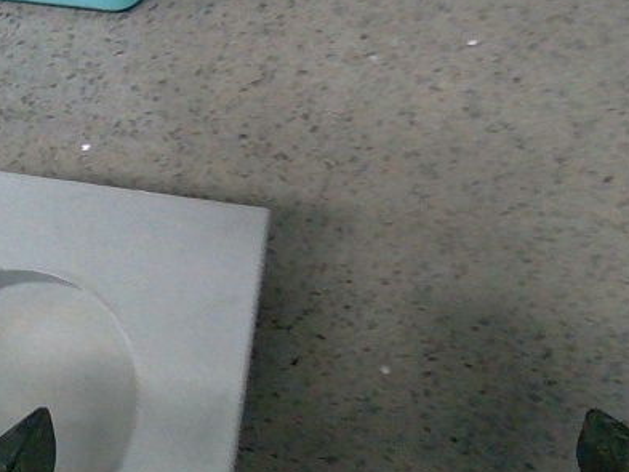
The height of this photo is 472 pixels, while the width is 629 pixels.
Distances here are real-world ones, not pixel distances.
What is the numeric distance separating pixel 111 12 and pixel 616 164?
179 millimetres

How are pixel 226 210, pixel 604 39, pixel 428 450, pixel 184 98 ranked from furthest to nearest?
1. pixel 604 39
2. pixel 184 98
3. pixel 428 450
4. pixel 226 210

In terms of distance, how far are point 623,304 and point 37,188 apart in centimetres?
18.1

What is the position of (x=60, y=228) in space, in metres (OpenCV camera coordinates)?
(-0.052, -0.002, 0.125)

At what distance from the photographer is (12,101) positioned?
209 millimetres

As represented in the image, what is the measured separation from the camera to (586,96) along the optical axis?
0.756ft

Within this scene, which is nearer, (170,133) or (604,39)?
(170,133)

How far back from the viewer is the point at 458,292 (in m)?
0.209

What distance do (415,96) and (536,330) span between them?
8.7cm

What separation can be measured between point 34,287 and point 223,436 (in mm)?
52

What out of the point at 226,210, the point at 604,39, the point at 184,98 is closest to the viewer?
the point at 226,210

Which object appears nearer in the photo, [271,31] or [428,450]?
[428,450]

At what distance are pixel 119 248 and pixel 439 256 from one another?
0.384 feet

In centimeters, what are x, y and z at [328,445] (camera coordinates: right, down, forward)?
(0.4, 6.4, 19.3)

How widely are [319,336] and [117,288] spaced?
90 millimetres

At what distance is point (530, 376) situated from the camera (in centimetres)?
20.4

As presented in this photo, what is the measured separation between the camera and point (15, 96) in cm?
21.0

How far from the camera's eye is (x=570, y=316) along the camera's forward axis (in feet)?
0.692

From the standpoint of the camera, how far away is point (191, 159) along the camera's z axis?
210 millimetres

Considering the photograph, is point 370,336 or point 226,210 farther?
point 370,336

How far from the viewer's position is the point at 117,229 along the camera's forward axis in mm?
126

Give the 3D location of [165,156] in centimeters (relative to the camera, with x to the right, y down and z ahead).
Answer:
(-4.9, -2.6, 21.0)

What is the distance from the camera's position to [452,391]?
201 millimetres
